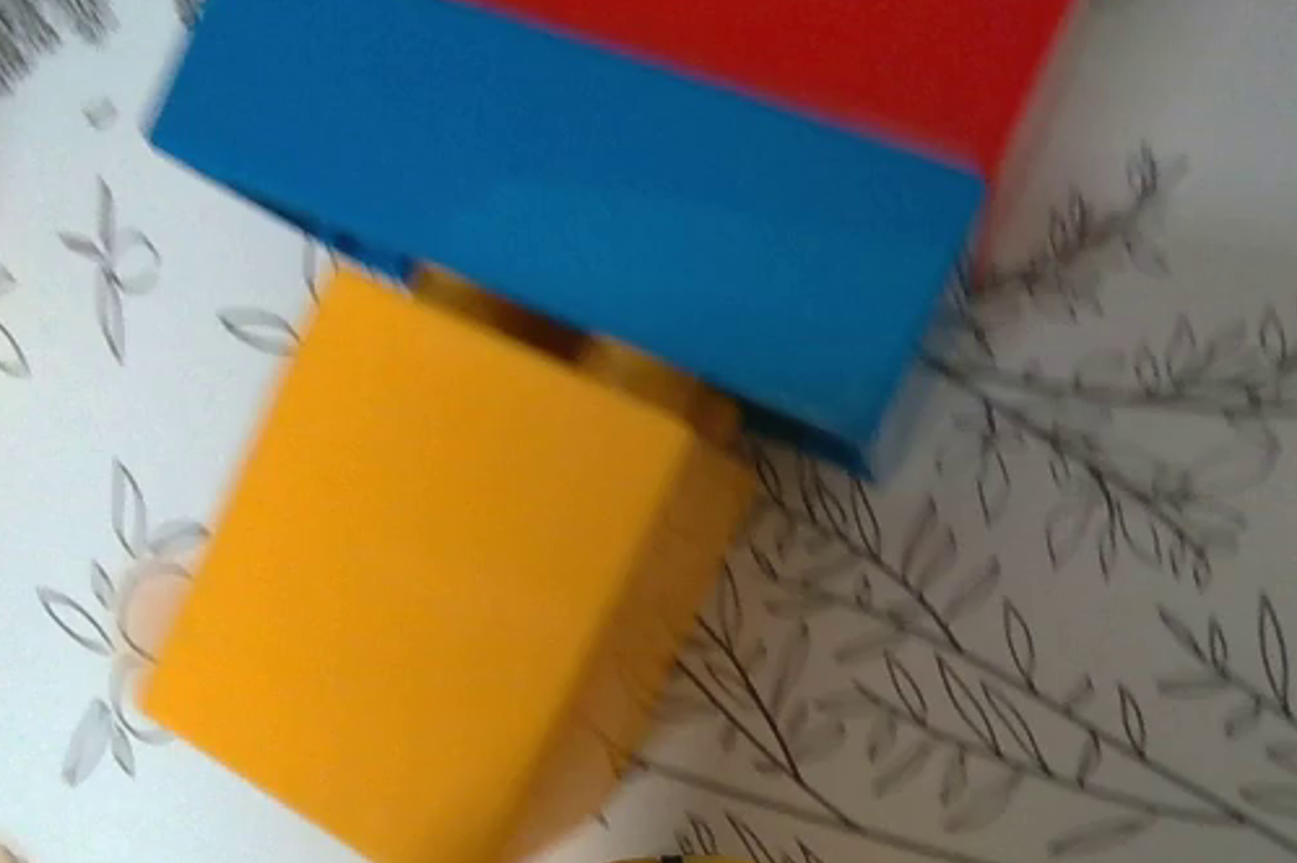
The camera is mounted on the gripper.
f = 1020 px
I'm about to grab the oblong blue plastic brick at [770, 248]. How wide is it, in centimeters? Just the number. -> 1.8
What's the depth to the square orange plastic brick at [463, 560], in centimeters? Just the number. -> 7.2
